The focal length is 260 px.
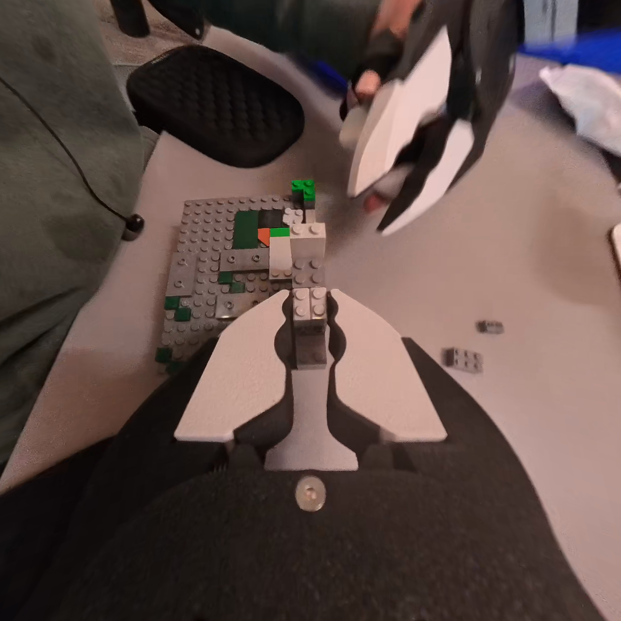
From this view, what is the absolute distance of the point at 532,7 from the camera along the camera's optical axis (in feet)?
0.495

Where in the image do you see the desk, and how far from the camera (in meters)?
[437, 268], 0.252 meters

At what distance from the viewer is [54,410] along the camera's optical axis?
169 mm

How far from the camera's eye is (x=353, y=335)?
0.096 m

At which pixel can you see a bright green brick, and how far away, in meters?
(304, 188), 0.182 meters

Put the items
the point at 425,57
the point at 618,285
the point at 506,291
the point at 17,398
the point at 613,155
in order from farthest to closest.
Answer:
the point at 613,155 → the point at 618,285 → the point at 506,291 → the point at 17,398 → the point at 425,57

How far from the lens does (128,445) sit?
6.1 cm

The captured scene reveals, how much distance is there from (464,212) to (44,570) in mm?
412

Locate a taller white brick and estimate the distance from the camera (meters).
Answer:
(307, 240), 0.115 meters

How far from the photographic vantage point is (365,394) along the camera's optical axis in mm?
74

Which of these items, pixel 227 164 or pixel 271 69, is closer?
pixel 227 164

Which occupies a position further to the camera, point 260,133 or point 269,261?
point 260,133

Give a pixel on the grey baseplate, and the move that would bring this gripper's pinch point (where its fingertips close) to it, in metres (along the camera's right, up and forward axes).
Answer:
(201, 235), offset (-0.076, 0.044, 0.038)

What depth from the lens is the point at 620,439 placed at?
0.696ft

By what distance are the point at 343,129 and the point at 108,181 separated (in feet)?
0.560

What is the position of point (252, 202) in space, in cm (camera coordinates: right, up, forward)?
(-4.3, 7.9, 19.1)

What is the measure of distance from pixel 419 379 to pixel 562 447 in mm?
224

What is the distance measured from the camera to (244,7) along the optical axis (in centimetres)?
22.4

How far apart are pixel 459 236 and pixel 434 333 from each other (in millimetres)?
117

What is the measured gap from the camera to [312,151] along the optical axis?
290 mm

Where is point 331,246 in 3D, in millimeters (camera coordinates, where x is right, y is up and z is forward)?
(19, 60, 245)
